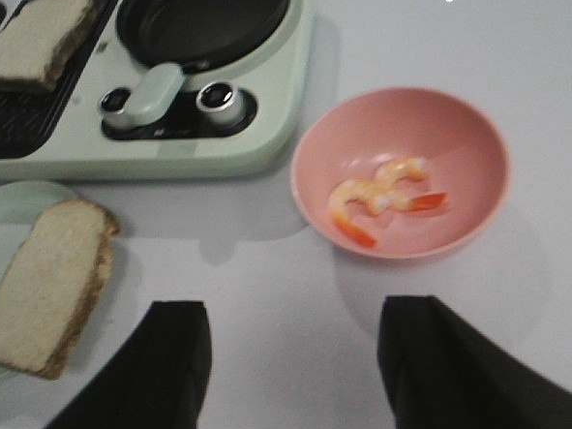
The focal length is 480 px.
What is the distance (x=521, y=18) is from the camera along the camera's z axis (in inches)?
16.24

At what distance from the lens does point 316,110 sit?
0.416 meters

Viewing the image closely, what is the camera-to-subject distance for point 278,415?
0.298 metres

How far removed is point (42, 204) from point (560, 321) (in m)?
0.414

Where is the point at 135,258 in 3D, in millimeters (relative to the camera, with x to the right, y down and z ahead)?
(-121, 35, 387)

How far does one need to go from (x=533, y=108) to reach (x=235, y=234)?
0.246 metres

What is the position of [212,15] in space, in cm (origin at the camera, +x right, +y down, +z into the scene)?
(-6.7, -18.1, 43.1)

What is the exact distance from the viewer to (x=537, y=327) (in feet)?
0.940

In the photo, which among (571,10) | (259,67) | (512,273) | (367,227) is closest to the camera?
(512,273)

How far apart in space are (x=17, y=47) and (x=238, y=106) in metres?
0.252

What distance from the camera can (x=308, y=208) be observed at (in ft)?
0.998

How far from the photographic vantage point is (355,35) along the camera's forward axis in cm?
45.2

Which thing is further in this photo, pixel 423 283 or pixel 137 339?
pixel 423 283

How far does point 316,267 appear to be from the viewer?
0.341 meters

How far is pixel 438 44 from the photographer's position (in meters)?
0.420

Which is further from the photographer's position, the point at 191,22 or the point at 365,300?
the point at 191,22

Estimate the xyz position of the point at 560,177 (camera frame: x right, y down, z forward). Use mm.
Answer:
(188, -25, 330)

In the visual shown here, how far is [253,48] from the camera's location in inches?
15.11

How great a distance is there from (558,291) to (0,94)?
0.487 meters

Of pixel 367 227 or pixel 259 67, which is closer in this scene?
pixel 367 227

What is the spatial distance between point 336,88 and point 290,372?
0.245 meters

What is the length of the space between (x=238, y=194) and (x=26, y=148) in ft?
0.587

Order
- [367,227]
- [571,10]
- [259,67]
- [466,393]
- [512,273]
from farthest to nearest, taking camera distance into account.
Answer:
[571,10]
[259,67]
[367,227]
[512,273]
[466,393]
